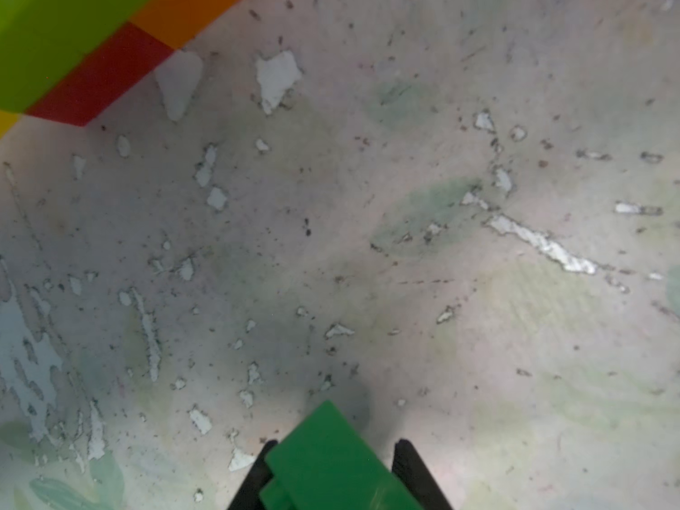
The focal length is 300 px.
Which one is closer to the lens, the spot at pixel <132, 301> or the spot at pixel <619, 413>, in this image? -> the spot at pixel <619, 413>
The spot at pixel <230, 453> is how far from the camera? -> about 12.6 centimetres
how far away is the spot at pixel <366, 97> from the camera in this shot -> about 9.0 centimetres
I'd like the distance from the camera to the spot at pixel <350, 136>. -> about 9.3 centimetres
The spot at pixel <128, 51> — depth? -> about 9.3 centimetres
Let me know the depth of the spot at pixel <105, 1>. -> about 7.5 centimetres
